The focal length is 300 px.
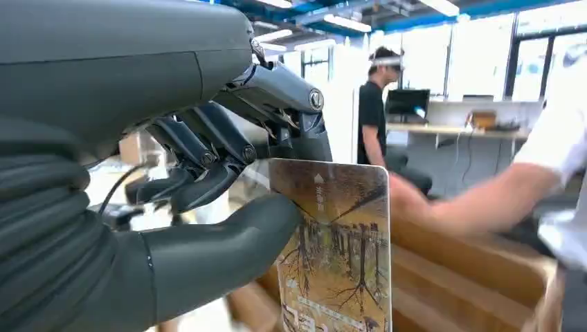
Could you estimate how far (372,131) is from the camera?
5.901 ft

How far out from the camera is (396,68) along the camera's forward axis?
6.059 ft

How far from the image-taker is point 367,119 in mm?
1807

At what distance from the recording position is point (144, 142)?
0.816 metres
